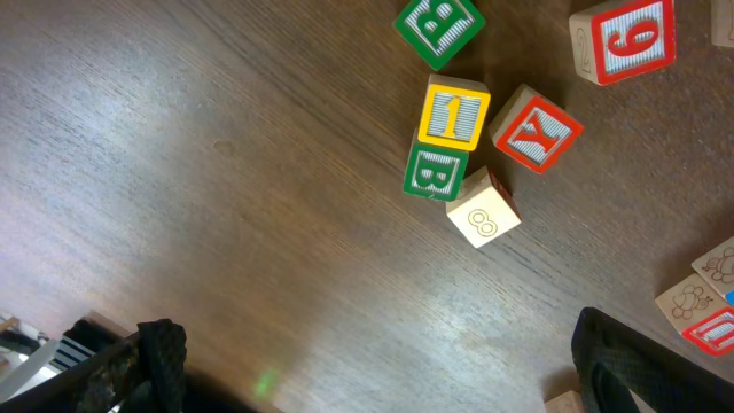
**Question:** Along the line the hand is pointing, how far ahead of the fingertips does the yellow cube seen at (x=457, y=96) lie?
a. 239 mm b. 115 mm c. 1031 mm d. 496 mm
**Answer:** b

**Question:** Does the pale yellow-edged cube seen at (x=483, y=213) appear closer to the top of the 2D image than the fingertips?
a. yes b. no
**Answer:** a

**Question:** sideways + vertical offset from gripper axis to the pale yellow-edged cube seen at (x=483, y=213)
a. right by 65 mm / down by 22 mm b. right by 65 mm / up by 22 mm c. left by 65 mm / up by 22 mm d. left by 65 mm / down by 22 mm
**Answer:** a

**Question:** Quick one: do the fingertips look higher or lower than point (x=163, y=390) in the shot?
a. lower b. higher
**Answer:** b

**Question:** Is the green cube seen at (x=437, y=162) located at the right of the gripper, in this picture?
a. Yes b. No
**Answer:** a

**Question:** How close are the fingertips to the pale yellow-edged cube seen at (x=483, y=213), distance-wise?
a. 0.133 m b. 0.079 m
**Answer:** a

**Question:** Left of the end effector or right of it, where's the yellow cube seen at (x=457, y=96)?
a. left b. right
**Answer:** b

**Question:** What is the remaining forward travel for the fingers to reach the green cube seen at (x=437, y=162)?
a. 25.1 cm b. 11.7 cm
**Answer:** b

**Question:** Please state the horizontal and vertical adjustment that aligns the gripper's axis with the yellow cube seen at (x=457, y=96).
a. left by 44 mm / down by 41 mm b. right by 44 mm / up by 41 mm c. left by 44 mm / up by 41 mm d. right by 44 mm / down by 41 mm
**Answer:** b

